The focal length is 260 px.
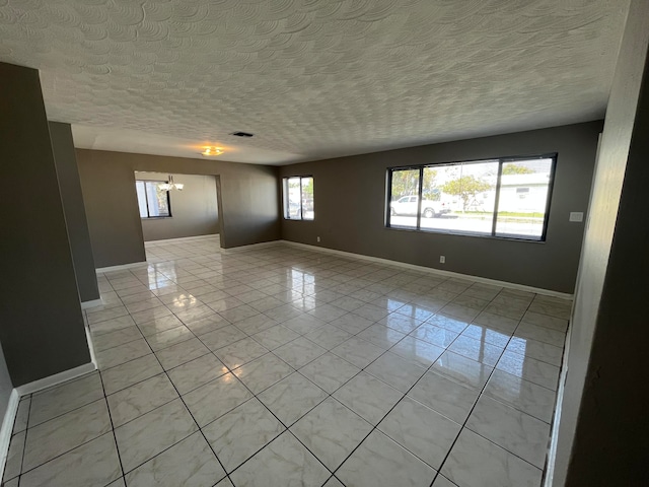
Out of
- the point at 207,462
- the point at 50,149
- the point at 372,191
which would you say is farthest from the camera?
the point at 372,191

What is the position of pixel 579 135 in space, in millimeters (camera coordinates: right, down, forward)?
(3229, -1368, 3232)

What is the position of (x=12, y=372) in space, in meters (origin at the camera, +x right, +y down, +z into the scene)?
(-2.35, 0.98, 1.93)

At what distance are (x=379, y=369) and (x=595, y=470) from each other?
1.73 m

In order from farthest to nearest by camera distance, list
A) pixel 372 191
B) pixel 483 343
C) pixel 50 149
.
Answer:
pixel 372 191 > pixel 483 343 > pixel 50 149

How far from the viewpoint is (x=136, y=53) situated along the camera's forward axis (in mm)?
1619

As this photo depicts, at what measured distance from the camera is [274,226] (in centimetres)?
783

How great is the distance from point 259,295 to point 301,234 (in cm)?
361

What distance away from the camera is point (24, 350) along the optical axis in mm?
1966

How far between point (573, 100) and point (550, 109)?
25cm

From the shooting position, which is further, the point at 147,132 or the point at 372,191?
the point at 372,191

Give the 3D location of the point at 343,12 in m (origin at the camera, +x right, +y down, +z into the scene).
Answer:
(0.10, -1.17, 1.29)

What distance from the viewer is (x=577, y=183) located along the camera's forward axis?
3.31m

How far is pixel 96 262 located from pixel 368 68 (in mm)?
6018

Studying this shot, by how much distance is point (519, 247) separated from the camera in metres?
3.83

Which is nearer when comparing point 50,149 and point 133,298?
point 50,149

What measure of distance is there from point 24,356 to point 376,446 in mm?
2682

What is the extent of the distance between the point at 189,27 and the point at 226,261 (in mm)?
5146

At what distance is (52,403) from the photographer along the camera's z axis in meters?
1.89

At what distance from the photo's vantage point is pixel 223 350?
251 centimetres

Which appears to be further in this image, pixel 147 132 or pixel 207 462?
pixel 147 132

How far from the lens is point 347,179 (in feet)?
19.5

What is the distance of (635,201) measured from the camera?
0.50 meters
